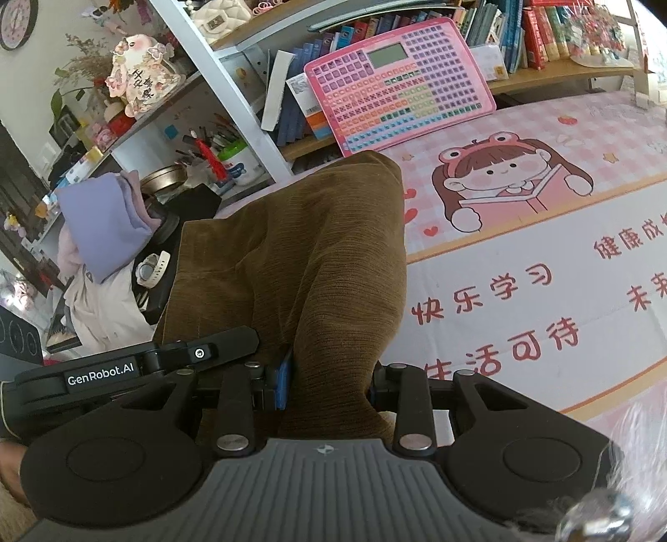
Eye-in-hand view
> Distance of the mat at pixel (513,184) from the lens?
I'd estimate 31.2 centimeters.
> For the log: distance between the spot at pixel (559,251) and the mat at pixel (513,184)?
Looks like 12.3 centimeters.
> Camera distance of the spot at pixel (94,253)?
It's about 50.8 centimeters away.
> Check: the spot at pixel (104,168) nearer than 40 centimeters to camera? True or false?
False.
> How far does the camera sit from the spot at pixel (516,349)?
Maybe 19.7 centimeters.
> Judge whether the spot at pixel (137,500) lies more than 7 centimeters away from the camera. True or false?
False.
